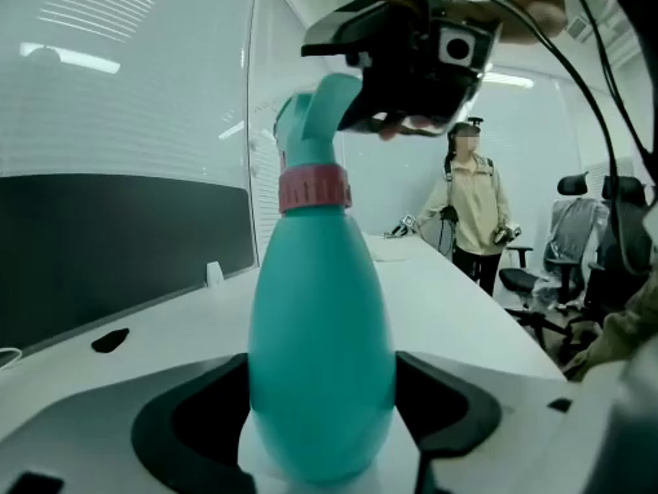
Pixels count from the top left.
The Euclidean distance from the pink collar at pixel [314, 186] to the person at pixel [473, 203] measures 144.9 cm.
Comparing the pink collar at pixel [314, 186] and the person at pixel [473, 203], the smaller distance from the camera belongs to the pink collar.
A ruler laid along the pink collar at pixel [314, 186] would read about 2.6 cm.
